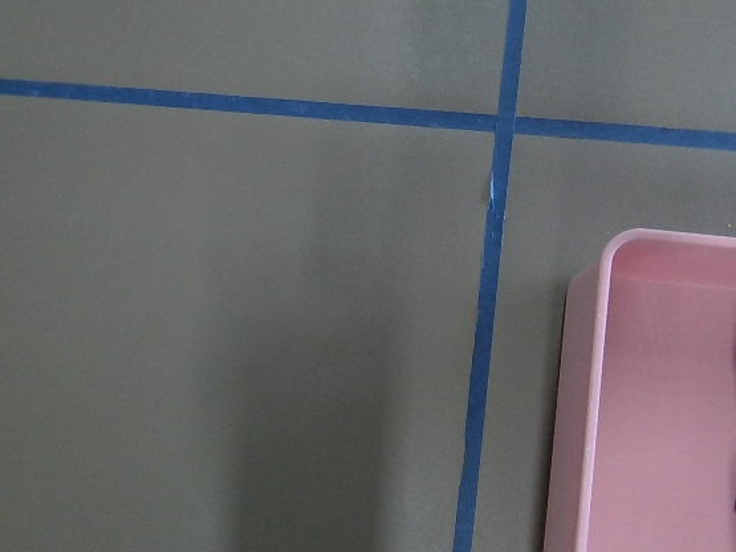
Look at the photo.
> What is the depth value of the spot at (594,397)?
About 240 millimeters.
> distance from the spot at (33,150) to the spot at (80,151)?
It's about 30 millimeters.
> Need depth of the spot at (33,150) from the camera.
Looks like 377 millimeters.
